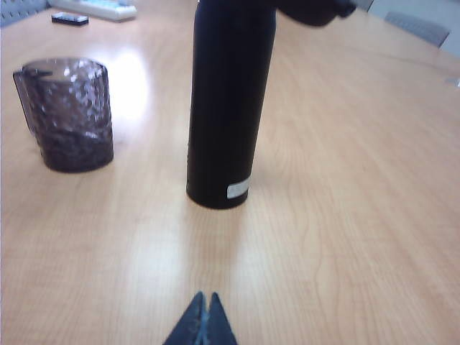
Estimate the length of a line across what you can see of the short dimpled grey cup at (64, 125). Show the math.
Physical size ≈ 11.9 cm
Opposite edges: (59, 57), (68, 172)
Size in pixels = √((68 − 59)² + (172 − 57)²) = 115 px
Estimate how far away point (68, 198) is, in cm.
30.8
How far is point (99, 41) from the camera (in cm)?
78.6
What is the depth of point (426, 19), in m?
1.347
